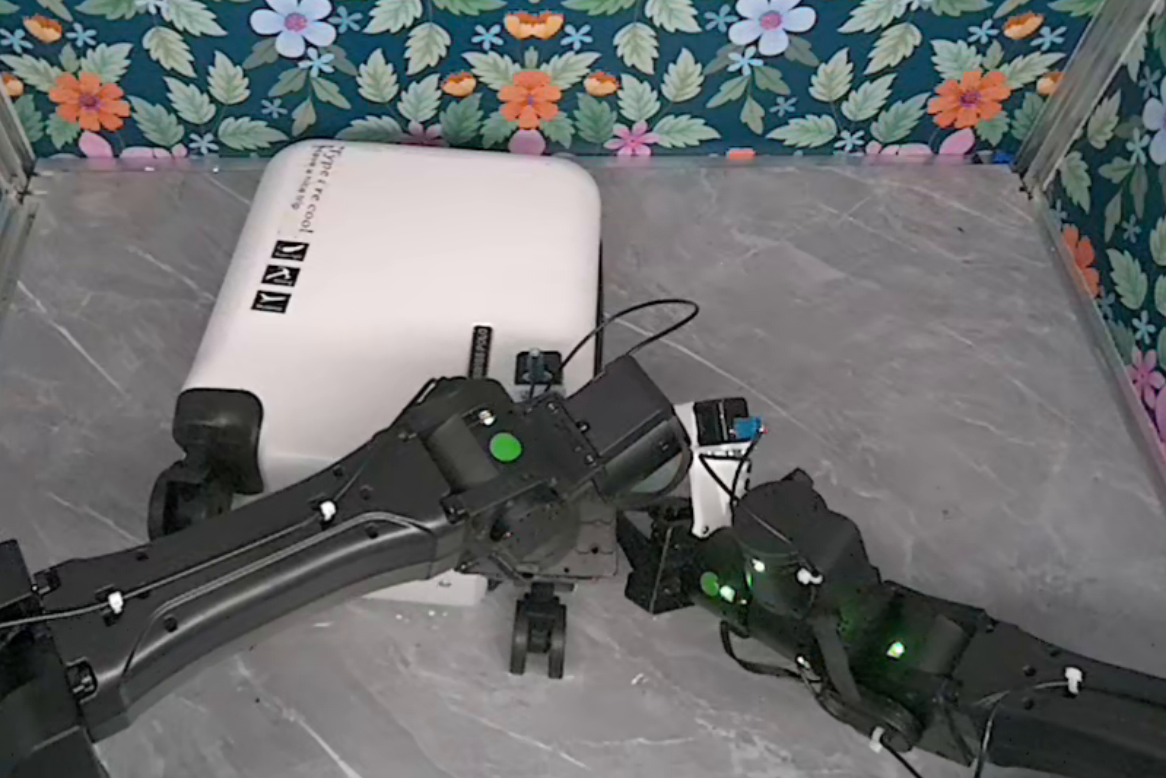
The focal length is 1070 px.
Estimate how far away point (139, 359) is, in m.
1.057
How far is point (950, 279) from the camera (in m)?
1.122
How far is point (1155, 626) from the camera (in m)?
0.896
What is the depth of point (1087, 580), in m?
0.918
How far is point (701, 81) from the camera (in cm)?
117.6
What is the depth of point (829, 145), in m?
1.241
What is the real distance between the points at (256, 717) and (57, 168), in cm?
69.1
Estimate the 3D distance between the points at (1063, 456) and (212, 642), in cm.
85.1
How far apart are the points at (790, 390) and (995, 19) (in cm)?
45.3
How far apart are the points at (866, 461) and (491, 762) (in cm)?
43.4
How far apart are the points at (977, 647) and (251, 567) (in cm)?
40.5
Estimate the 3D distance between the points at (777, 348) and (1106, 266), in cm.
38.8
